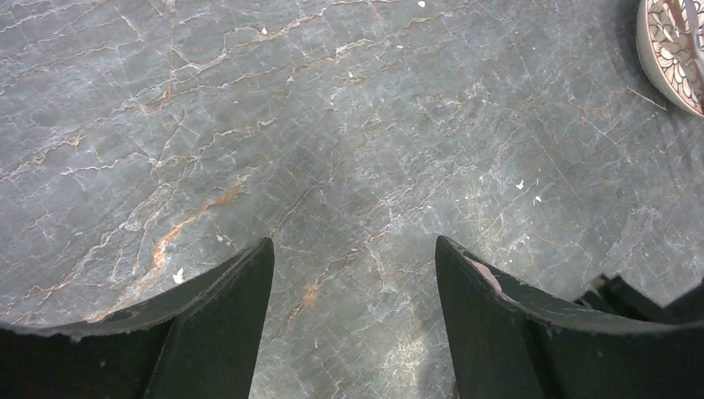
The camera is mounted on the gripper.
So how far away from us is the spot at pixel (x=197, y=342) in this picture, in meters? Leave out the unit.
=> 0.08
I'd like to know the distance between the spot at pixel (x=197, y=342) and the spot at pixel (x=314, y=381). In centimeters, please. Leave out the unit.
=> 23
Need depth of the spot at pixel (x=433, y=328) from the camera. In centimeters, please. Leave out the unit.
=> 31
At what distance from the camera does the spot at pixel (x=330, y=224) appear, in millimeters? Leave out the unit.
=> 294
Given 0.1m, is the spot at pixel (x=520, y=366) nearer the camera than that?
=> Yes
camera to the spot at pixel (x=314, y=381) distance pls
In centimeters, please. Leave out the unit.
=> 27
